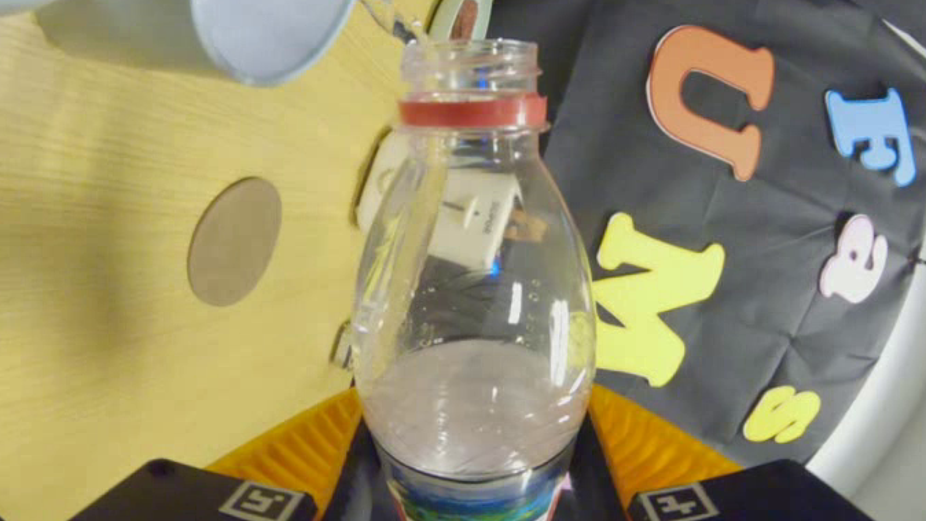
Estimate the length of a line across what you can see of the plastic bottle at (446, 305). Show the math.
Actual span ~ 5.4 cm
Endpoints: (356, 305), (591, 305)
Apparent span = 591 - 356 = 235 px
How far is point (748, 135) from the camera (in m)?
0.85
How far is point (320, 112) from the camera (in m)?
0.38
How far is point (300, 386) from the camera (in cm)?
46.3
